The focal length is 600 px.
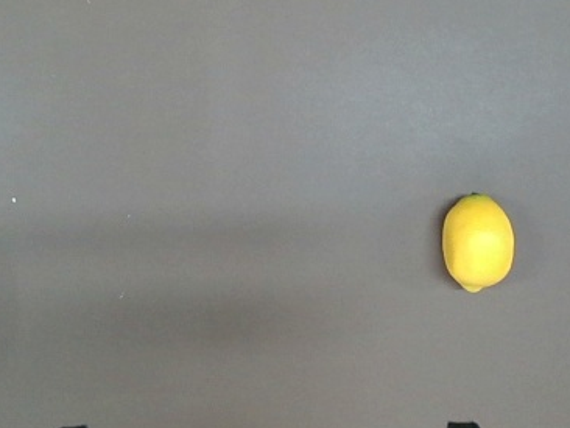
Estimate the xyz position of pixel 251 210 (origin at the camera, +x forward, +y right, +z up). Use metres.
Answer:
(0.601, -0.033, 0.003)

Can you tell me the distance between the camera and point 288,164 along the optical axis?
0.59m

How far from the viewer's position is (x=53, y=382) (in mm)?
633

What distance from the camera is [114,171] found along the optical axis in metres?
0.61

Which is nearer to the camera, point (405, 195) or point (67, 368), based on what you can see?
point (405, 195)

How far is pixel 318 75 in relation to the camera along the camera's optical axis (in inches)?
22.97

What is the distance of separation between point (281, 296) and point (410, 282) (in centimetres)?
13.0

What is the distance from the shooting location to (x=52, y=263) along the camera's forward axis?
2.038ft

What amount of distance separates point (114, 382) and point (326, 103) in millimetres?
358

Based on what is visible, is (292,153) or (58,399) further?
(58,399)

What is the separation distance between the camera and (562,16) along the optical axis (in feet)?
1.84

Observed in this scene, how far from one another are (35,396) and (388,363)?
14.53 inches

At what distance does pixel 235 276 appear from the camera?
608mm

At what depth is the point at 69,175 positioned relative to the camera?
2.004 feet

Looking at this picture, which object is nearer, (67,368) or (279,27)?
(279,27)

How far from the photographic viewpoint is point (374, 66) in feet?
1.90

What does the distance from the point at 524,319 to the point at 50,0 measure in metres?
0.56

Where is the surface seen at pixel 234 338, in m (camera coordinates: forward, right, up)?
(0.615, -0.051, -0.127)

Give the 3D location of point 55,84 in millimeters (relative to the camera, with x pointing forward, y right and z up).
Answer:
(603, -227, 128)

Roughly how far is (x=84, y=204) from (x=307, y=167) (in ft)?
0.74

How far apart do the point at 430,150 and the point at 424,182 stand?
0.106 ft
